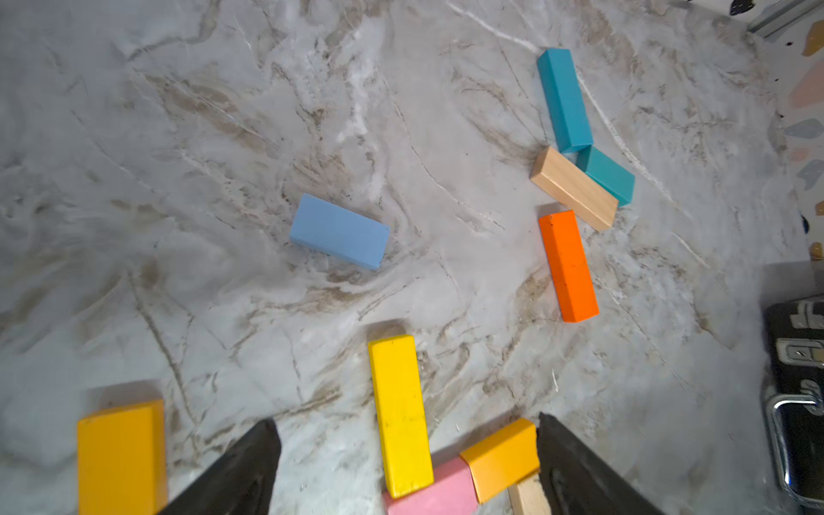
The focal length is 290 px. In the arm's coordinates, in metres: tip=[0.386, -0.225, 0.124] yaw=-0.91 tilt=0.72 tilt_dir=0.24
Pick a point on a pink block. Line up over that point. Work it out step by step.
Pink block: pixel (447, 498)
Going straight down, the gripper lands at: (354, 376)
Offset right in the image ≈ 0.060 m
Offset up in the image ≈ -0.072 m
Image right, in the arm's axes = (cos(yaw), sin(yaw)) = (cos(-0.91), sin(-0.91)) = (0.614, -0.790)
Image up, in the arm's axes = (-sin(yaw), cos(yaw)) = (0.790, 0.614)
Move = offset right · image right + offset up · image up = 0.060 · (0.614, -0.790) + (-0.072) · (0.790, 0.614) = (-0.020, -0.092) m
Target = tip + move = (0.386, -0.225) + (-0.020, -0.092) = (0.366, -0.317) m
Length of the move = √((-0.020)² + (-0.092)²) = 0.094 m
Already lined up (within 0.02 m)? 0.094 ≥ 0.02, so no
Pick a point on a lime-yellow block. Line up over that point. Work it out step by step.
Lime-yellow block: pixel (393, 358)
Going straight down, the gripper lands at: (354, 376)
Offset right in the image ≈ 0.022 m
Offset up in the image ≈ 0.012 m
Image right, in the arm's axes = (cos(yaw), sin(yaw)) = (cos(-0.91), sin(-0.91)) = (0.614, -0.790)
Image up, in the arm's axes = (-sin(yaw), cos(yaw)) = (0.790, 0.614)
Move = offset right · image right + offset up · image up = 0.022 · (0.614, -0.790) + 0.012 · (0.790, 0.614) = (0.023, -0.010) m
Target = tip + move = (0.386, -0.225) + (0.023, -0.010) = (0.409, -0.235) m
Length of the move = √(0.023² + (-0.010)²) = 0.025 m
Already lined up (within 0.02 m)? 0.025 ≥ 0.02, so no
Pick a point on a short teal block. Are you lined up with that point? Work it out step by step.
Short teal block: pixel (596, 165)
Going straight down, the gripper lands at: (354, 376)
Offset right in the image ≈ 0.221 m
Offset up in the image ≈ 0.172 m
Image right, in the arm's axes = (cos(yaw), sin(yaw)) = (cos(-0.91), sin(-0.91)) = (0.614, -0.790)
Image up, in the arm's axes = (-sin(yaw), cos(yaw)) = (0.790, 0.614)
Move = offset right · image right + offset up · image up = 0.221 · (0.614, -0.790) + 0.172 · (0.790, 0.614) = (0.272, -0.069) m
Target = tip + move = (0.386, -0.225) + (0.272, -0.069) = (0.658, -0.294) m
Length of the move = √(0.272² + (-0.069)²) = 0.281 m
Lined up (within 0.02 m)? 0.281 ≥ 0.02, so no
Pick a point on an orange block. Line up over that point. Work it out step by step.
Orange block: pixel (559, 226)
Going straight down, the gripper lands at: (354, 376)
Offset right in the image ≈ 0.171 m
Offset up in the image ≈ 0.110 m
Image right, in the arm's axes = (cos(yaw), sin(yaw)) = (cos(-0.91), sin(-0.91)) = (0.614, -0.790)
Image up, in the arm's axes = (-sin(yaw), cos(yaw)) = (0.790, 0.614)
Move = offset right · image right + offset up · image up = 0.171 · (0.614, -0.790) + 0.110 · (0.790, 0.614) = (0.192, -0.068) m
Target = tip + move = (0.386, -0.225) + (0.192, -0.068) = (0.578, -0.293) m
Length of the move = √(0.192² + (-0.068)²) = 0.204 m
Already lined up (within 0.02 m)? 0.204 ≥ 0.02, so no
